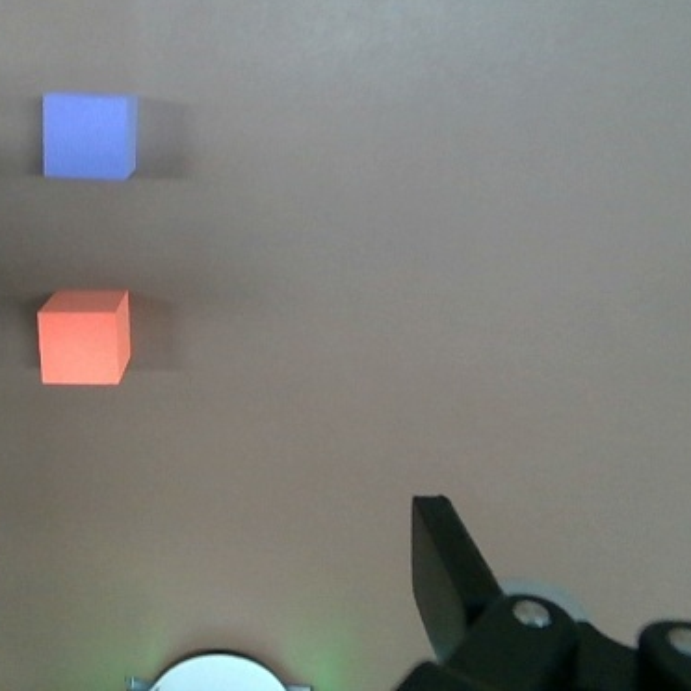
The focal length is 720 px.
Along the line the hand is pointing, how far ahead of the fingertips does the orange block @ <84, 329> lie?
Approximately 16 inches.

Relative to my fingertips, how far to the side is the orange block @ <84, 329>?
Left 4 inches.

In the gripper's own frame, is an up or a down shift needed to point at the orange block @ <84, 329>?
Down.

